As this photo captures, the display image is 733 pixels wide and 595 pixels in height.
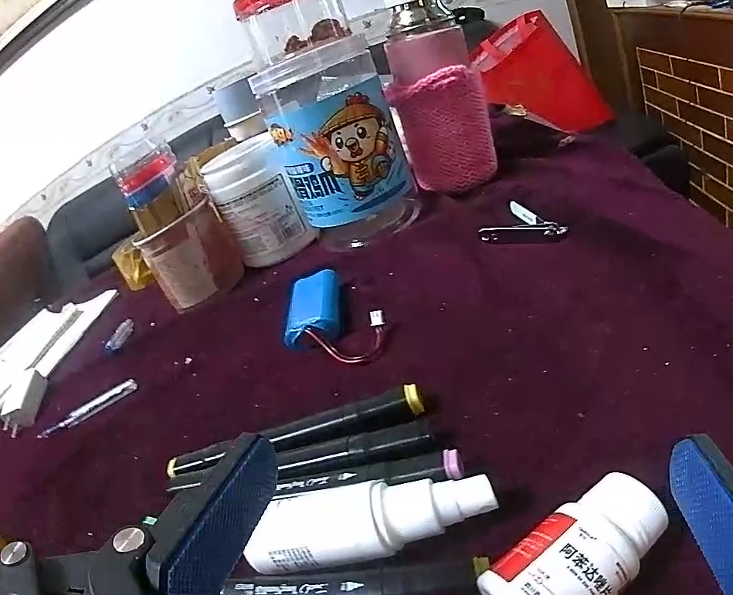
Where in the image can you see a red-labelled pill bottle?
(573, 562)

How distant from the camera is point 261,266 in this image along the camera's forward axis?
1.429 ft

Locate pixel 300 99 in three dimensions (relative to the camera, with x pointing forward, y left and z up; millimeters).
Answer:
(334, 54, 147)

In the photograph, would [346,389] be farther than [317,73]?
No

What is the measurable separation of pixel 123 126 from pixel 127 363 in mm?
1540

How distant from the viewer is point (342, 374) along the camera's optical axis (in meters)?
0.268

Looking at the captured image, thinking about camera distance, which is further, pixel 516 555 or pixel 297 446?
pixel 297 446

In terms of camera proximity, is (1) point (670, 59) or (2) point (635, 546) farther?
(1) point (670, 59)

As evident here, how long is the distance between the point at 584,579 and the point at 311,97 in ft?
1.112

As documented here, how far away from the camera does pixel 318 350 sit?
0.971 ft

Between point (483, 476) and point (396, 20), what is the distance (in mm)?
348

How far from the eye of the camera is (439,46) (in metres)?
0.341

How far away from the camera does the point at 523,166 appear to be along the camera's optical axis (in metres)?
0.380

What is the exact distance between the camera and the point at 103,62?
56.31 inches

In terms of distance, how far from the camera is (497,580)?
11.1 cm

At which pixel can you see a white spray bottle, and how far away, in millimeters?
[374, 524], 153 millimeters

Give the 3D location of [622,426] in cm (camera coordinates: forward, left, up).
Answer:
(16.6, -10.1, -5.3)

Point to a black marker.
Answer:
[350,590]

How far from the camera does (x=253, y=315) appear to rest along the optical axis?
1.212 feet

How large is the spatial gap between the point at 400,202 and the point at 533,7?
1.510 m
